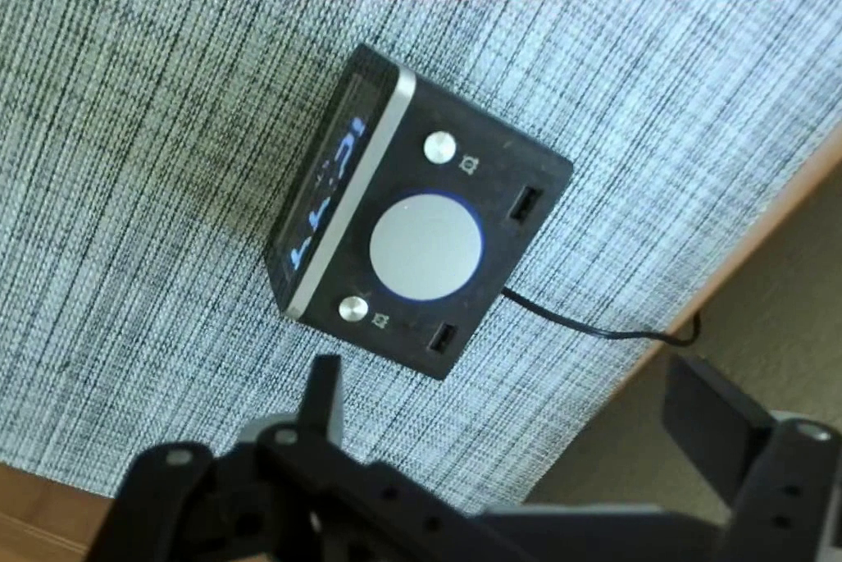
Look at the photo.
**Question:** Let's figure out how wide the boxy black clock is. A rough figure will do. Use a full sentence.
**Answer:** To fit around the boxy black clock, the fingers should spread 93 mm.

**Question:** Please tell me the depth of the woven grey mat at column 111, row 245 as seen from the camera. A rough figure will do. Use a full sentence.
**Answer:** The camera's distance to the woven grey mat comes out to 266 mm.

